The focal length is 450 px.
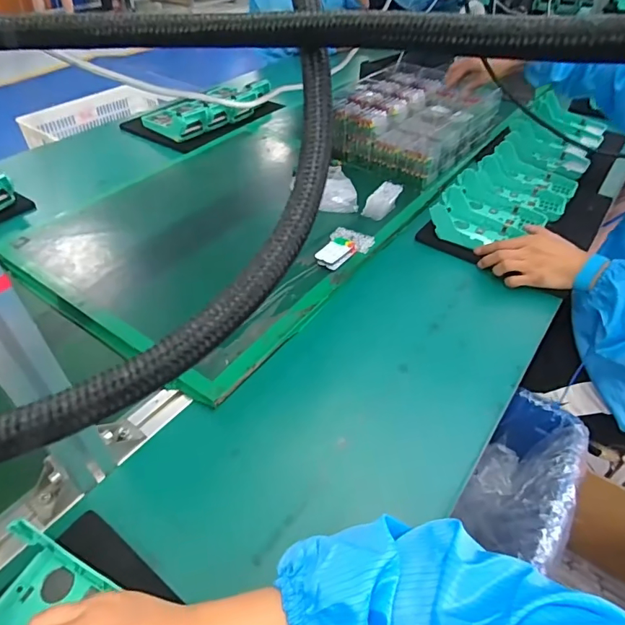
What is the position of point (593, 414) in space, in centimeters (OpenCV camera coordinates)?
(48.4, 17.6, 77.0)

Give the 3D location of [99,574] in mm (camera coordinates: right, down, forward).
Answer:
(-182, 225, 383)

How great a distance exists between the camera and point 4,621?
35.9 cm

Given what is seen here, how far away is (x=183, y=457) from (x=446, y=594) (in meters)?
0.288

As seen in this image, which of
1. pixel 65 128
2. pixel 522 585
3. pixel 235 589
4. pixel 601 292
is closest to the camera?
pixel 522 585

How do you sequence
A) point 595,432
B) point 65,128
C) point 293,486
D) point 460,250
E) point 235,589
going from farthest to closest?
1. point 65,128
2. point 595,432
3. point 460,250
4. point 293,486
5. point 235,589

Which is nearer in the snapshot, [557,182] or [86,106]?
[557,182]

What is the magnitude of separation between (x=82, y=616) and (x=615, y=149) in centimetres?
126.7

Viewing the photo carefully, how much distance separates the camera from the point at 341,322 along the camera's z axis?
617 millimetres

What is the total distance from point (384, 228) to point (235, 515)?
51.9 cm

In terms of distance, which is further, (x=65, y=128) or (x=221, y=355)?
(x=65, y=128)

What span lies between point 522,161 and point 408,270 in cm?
42.7

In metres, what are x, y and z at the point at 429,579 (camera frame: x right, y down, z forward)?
(0.089, 0.203, 0.341)

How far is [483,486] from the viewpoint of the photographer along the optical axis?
0.693 metres

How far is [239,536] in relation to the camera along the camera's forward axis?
42.8cm

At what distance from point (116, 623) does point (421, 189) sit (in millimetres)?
780

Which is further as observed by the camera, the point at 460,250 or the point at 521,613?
the point at 460,250

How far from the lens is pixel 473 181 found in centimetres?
81.3

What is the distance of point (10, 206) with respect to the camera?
0.797 meters

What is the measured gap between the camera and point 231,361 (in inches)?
21.69

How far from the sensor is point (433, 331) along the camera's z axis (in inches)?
24.56

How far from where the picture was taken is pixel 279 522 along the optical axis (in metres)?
0.438

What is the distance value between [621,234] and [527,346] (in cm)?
36.3
